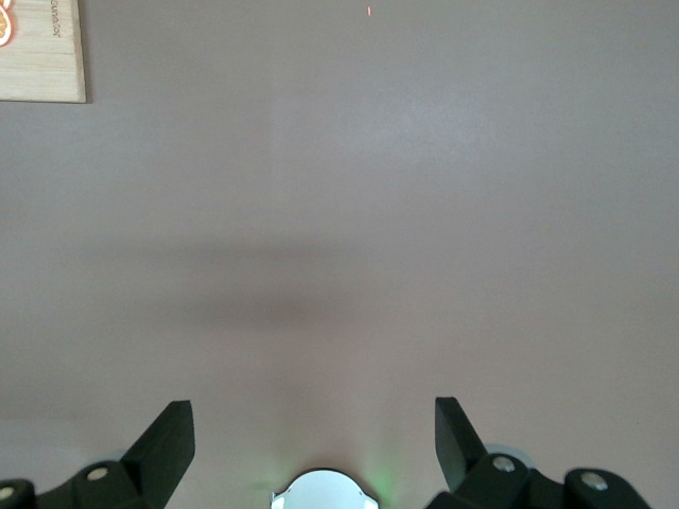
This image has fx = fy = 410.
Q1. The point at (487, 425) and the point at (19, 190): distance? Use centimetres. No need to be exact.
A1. 85 centimetres

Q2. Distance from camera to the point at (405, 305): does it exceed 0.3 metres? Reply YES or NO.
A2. YES

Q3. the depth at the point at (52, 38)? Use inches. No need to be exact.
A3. 23 inches

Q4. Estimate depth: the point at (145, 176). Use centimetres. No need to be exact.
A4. 63 centimetres

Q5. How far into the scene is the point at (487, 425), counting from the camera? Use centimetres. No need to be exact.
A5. 70 centimetres

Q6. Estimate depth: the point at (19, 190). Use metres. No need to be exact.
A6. 0.63 metres

